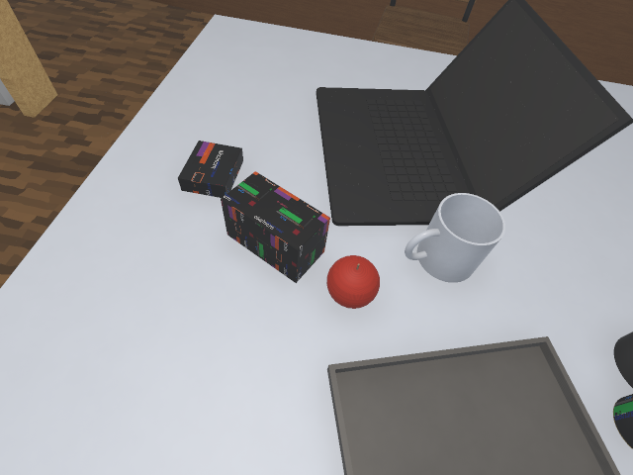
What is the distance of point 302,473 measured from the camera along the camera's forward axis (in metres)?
0.368

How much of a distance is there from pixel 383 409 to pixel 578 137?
1.359 ft

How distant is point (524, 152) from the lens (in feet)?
1.750

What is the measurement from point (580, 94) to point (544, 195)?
0.187 m

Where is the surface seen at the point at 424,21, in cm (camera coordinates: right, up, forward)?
(54.6, 109.0, 187.8)

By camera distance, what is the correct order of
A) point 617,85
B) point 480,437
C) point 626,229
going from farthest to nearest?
1. point 617,85
2. point 626,229
3. point 480,437

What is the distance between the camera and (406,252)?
482 millimetres

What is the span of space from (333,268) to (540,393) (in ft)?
0.911

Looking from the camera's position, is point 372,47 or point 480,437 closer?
point 480,437

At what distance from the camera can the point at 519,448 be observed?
394mm

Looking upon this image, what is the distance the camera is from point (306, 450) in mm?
380

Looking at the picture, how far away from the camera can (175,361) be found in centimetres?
42.1

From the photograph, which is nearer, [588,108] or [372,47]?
[588,108]

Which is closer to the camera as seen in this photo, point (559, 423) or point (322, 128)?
point (559, 423)

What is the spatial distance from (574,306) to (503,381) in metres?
0.167

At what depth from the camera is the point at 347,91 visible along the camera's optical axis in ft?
2.430

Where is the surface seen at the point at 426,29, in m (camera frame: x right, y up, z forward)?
(0.542, 1.023, 1.829)

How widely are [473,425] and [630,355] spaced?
217 millimetres

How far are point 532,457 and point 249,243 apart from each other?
1.318 feet

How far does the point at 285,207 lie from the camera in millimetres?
465

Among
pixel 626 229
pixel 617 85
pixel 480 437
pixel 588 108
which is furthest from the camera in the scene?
pixel 617 85

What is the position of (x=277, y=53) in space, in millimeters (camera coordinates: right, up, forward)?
(-87, 407, 826)

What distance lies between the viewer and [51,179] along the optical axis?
5.495 feet
